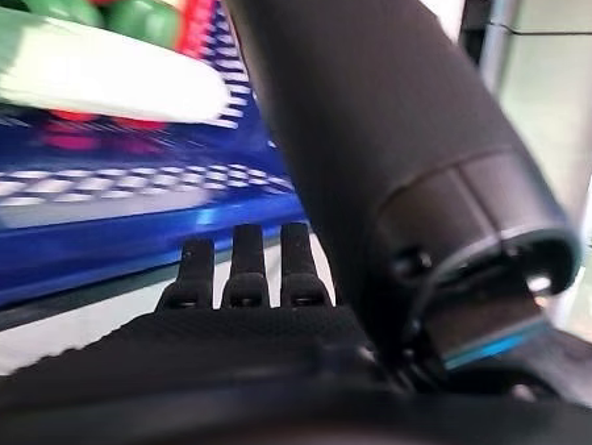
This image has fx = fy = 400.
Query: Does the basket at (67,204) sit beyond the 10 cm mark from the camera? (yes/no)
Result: yes
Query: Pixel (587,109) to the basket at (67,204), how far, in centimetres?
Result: 184.9 cm
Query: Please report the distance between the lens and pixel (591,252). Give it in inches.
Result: 66.8 in
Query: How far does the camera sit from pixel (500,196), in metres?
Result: 0.049 m
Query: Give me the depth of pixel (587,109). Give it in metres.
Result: 1.525 m
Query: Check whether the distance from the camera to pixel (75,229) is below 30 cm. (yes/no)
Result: yes
